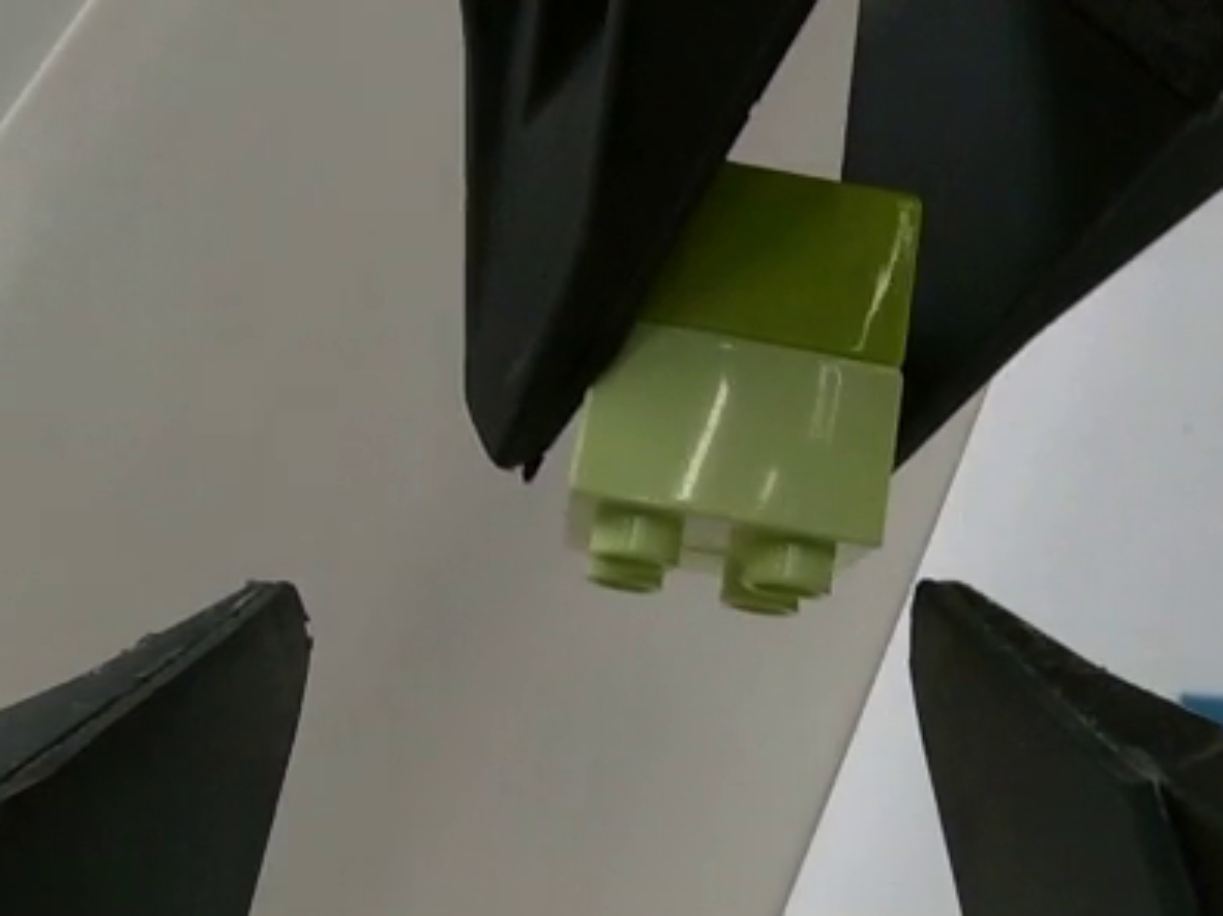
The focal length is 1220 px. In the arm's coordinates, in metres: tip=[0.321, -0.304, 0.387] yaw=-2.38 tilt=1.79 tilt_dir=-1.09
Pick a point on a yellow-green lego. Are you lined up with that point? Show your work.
Yellow-green lego: pixel (737, 442)
Going straight down, the gripper lands: right of the picture
Gap right in the picture ≈ 0.034 m, ignoring height (the point only appears left of the landing spot because of the viewpoint)
Gap up in the picture ≈ -0.013 m
Picture right, in the arm's axes = (cos(yaw), sin(yaw)) = (cos(-2.38), sin(-2.38)) = (-0.724, -0.690)
Picture up, in the arm's axes = (-sin(yaw), cos(yaw)) = (0.690, -0.724)
Move = gap right × picture right + gap up × picture up = 0.034 × (-0.724, -0.690) + (-0.013) × (0.690, -0.724) = (-0.034, -0.014) m
Goal = tip + move = (0.321, -0.304) + (-0.034, -0.014) = (0.287, -0.318) m
Distance to move = √((-0.034)² + (-0.014)²) = 0.037 m
Lined up (within 0.02 m)? 0.037 ≥ 0.02, so no
